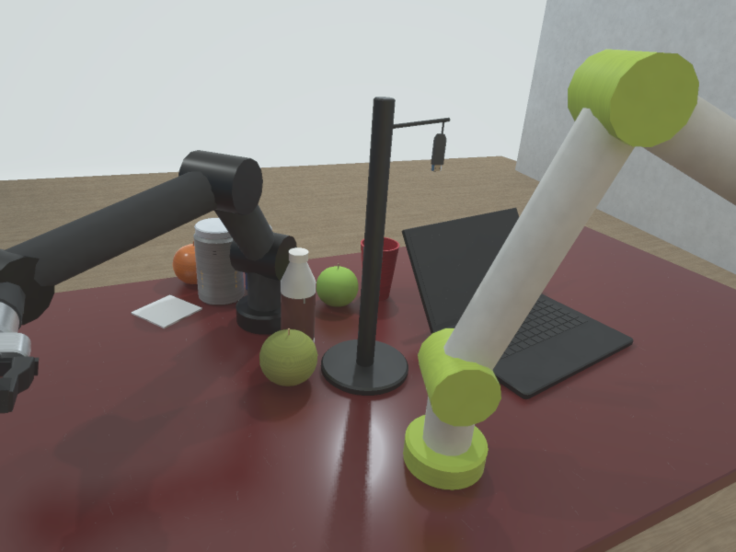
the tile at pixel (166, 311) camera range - 91.9 cm
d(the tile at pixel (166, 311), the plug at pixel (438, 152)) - 55.8 cm
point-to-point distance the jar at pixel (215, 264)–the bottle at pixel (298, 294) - 21.2 cm
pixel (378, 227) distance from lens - 69.1 cm
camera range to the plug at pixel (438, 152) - 68.4 cm
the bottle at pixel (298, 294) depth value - 78.8 cm
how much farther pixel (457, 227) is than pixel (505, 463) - 33.1 cm
